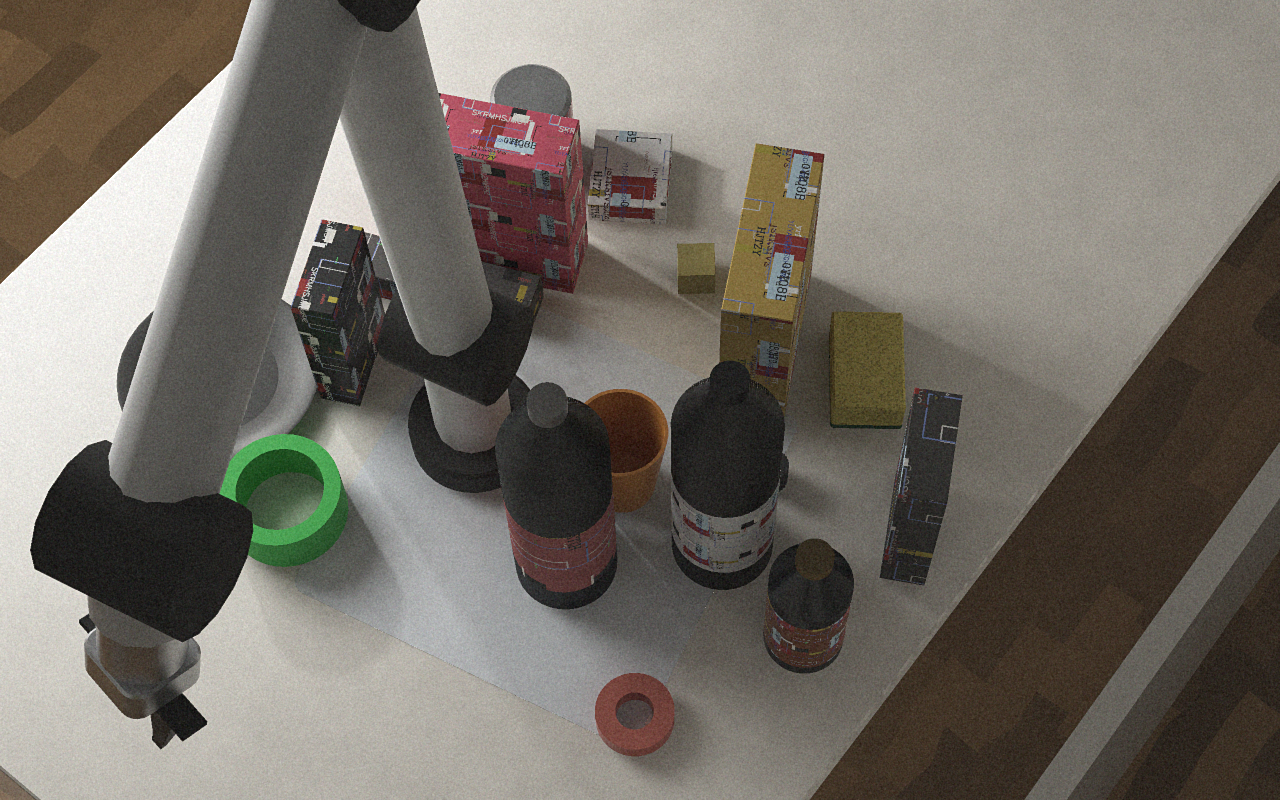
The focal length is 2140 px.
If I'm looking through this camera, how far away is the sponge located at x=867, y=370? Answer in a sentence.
The range from the camera to the sponge located at x=867, y=370 is 1.88 m.

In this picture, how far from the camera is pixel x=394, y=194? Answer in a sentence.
Relative to the camera, pixel x=394, y=194 sits at a depth of 1.45 m.

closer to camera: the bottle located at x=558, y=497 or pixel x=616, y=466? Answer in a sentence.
Depth-wise, of the bottle located at x=558, y=497 and pixel x=616, y=466, the nearer is the bottle located at x=558, y=497.

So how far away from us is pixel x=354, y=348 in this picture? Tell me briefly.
The camera sees pixel x=354, y=348 at a depth of 1.86 m.

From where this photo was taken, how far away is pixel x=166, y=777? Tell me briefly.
Pixel x=166, y=777 lies at roughly 1.77 m from the camera.

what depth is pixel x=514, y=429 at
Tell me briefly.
The camera sees pixel x=514, y=429 at a depth of 1.61 m.

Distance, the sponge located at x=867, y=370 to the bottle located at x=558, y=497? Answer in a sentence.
A string stretched from the sponge located at x=867, y=370 to the bottle located at x=558, y=497 would measure 0.38 m.

